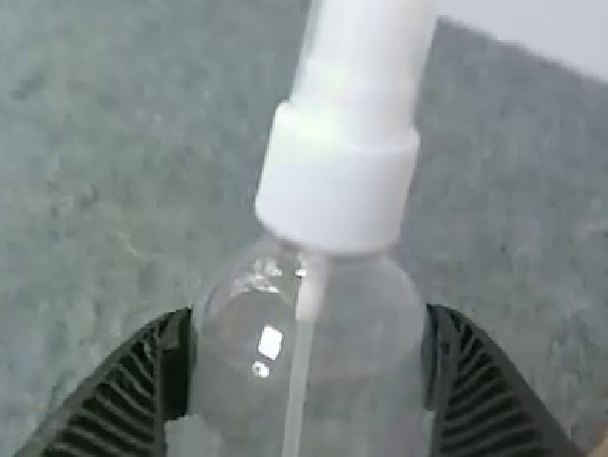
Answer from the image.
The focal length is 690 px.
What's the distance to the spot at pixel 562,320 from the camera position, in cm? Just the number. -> 38.2
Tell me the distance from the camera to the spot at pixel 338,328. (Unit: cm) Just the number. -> 11.3
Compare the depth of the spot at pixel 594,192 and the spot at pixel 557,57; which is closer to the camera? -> spot at pixel 594,192
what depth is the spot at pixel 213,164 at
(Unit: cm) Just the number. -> 41.8
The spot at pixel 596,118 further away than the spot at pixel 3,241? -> yes
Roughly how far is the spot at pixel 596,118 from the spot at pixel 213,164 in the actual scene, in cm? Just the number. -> 26.5
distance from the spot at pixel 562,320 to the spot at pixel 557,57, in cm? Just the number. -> 23.9
